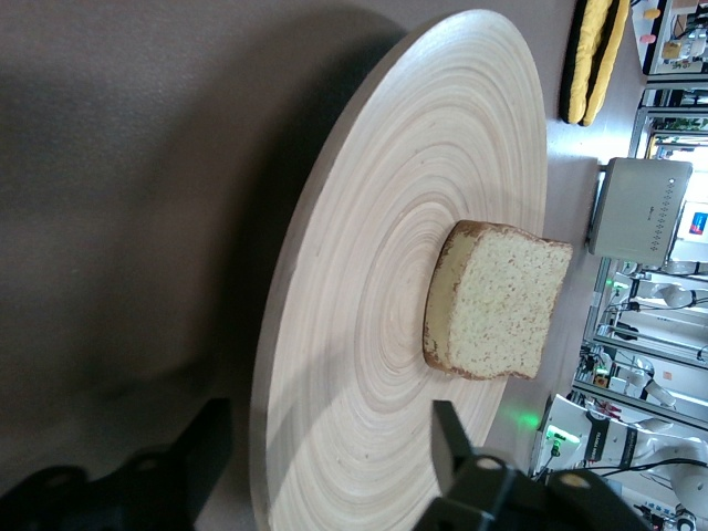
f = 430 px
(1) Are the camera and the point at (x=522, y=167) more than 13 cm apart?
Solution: yes
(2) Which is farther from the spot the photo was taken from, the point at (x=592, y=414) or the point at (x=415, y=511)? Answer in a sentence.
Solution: It would be the point at (x=592, y=414).
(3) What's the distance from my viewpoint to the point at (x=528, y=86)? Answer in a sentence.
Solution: It's 25.2 cm away.
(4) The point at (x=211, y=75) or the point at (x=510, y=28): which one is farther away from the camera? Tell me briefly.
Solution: Farther: the point at (x=510, y=28)
